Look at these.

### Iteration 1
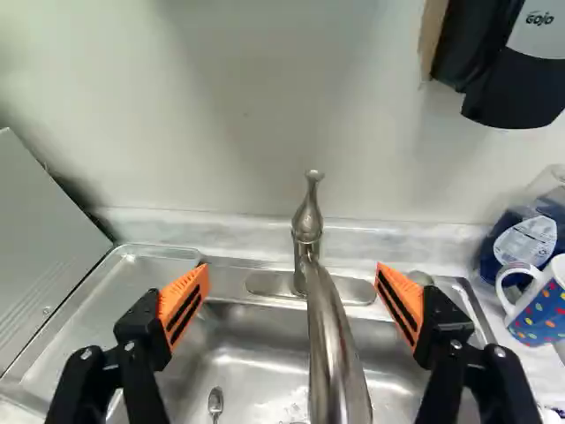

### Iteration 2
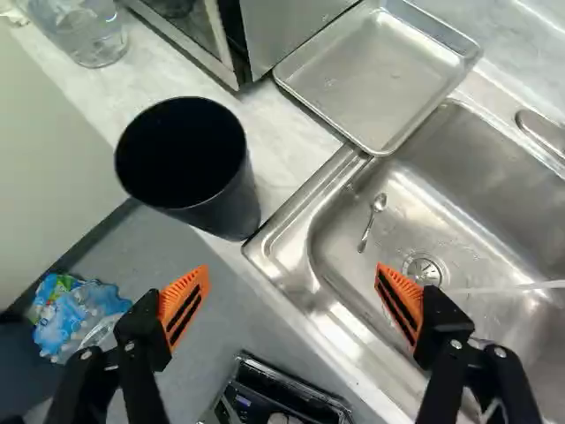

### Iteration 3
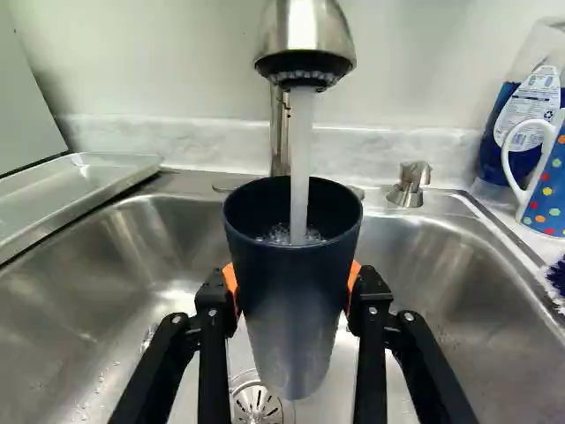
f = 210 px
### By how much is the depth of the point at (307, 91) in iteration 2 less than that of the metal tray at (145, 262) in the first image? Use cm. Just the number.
14.9

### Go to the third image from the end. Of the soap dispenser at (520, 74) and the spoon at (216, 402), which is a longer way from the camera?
spoon

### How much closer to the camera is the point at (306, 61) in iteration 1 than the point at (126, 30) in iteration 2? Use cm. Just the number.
11.4

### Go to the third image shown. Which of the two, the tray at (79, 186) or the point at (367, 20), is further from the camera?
tray at (79, 186)

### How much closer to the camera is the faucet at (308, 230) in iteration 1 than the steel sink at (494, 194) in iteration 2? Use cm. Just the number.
12.4

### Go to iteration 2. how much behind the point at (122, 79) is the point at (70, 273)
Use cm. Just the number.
72.4

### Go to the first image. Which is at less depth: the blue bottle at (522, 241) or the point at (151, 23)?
point at (151, 23)

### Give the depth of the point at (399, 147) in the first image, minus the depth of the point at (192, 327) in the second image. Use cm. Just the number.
-69.6

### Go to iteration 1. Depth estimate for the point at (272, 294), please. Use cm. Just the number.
42.0

